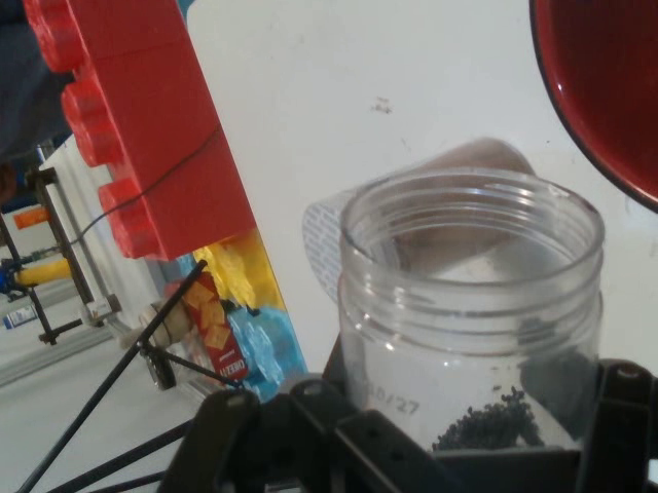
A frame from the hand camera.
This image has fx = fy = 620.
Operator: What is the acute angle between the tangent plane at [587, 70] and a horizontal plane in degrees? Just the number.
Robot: 69
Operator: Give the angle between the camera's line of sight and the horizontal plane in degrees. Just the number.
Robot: 27
